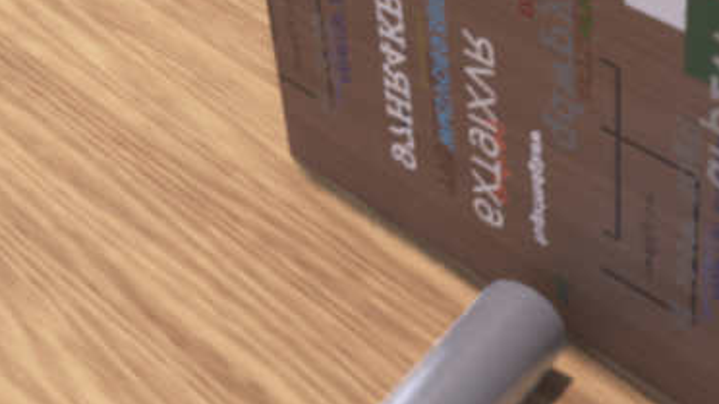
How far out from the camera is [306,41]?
19.27 inches

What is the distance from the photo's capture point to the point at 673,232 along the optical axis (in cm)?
40.3

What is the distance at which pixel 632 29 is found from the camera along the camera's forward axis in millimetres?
375

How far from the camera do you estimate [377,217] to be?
1.664 ft

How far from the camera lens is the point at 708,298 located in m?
0.41

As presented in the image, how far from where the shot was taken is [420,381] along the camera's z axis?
419mm

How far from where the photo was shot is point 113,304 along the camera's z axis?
48.9 cm

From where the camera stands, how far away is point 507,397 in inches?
16.71
